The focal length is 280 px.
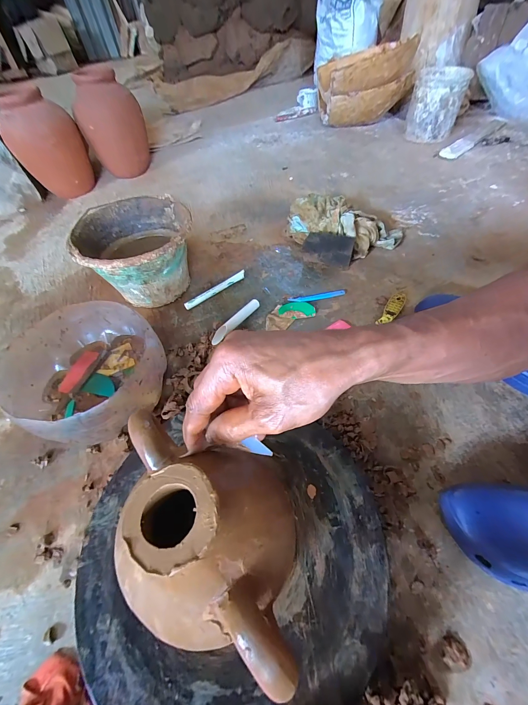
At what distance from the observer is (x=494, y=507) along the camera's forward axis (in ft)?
1.167

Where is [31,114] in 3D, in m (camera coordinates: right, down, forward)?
(-0.698, -0.713, 0.852)

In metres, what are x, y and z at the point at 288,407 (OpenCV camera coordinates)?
(0.016, 0.037, 0.189)

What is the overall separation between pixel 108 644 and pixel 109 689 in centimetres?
3.2

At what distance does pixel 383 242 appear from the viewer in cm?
72.0

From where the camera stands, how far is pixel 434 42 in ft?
3.732

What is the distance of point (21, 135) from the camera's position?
0.881m

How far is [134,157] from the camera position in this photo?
42.97 inches

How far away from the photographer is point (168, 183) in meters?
1.011

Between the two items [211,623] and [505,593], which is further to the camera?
[505,593]

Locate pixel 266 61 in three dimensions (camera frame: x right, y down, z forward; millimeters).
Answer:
(17, -1720, 1678)

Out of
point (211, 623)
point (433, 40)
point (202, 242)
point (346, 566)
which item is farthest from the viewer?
point (433, 40)

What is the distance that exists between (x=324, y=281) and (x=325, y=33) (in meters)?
1.440

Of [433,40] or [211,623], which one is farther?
[433,40]

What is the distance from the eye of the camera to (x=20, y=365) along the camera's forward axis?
1.617 feet

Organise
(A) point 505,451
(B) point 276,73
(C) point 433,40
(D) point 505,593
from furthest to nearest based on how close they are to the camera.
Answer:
(B) point 276,73 → (C) point 433,40 → (A) point 505,451 → (D) point 505,593

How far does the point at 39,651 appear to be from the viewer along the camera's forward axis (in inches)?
13.64

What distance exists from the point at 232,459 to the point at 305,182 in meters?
1.026

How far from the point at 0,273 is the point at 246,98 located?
5.700 ft

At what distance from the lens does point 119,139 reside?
104.9cm

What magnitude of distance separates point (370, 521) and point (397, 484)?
117 millimetres

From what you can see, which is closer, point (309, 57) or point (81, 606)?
point (81, 606)

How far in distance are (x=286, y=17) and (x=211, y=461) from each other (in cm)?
245.3
